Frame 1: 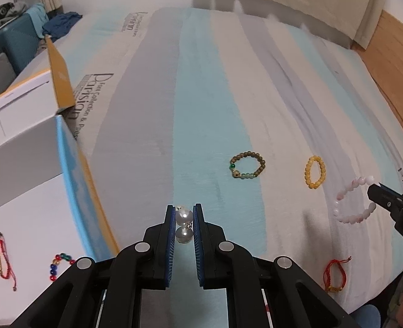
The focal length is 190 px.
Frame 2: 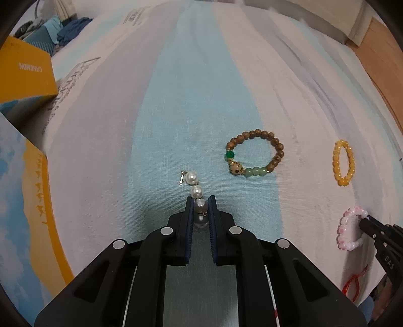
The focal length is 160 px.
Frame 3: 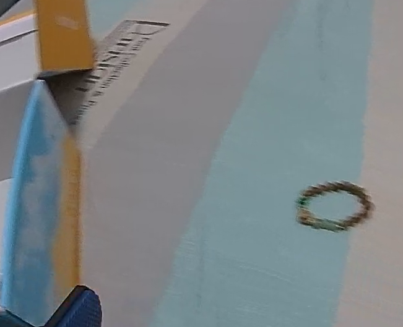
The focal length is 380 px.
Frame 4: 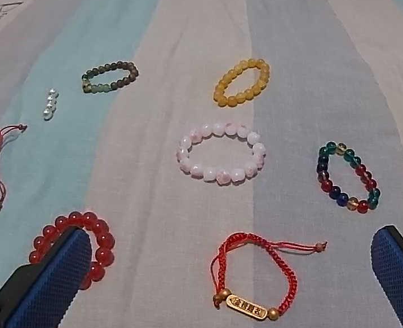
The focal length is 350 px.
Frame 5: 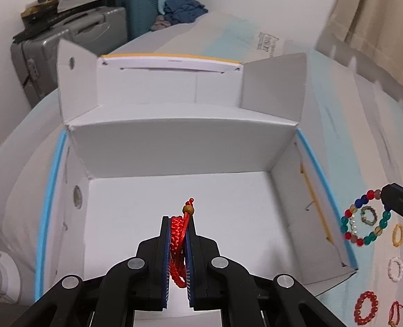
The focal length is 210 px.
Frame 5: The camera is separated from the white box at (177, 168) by 33.5 cm.
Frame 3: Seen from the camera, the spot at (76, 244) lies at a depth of 34.9 cm.
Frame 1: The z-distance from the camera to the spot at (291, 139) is 37.6 cm.
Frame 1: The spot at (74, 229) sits 22.4 cm from the camera.
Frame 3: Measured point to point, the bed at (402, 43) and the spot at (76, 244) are 50.5 cm apart.
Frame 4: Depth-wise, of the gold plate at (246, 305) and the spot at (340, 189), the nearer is the gold plate at (246, 305).
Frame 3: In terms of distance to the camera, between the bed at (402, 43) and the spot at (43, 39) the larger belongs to the bed at (402, 43).
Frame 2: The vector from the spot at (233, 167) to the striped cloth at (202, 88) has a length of 12.5 cm.
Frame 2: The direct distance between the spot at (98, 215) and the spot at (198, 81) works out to 21.4 cm.
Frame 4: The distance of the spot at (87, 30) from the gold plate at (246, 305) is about 44.7 cm.
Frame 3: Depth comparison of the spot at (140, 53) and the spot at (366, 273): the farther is the spot at (140, 53).
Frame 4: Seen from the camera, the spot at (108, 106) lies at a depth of 36.2 cm.
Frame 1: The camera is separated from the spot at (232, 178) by 30.6 cm.
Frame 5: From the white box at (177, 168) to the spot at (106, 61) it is 29.5 cm.
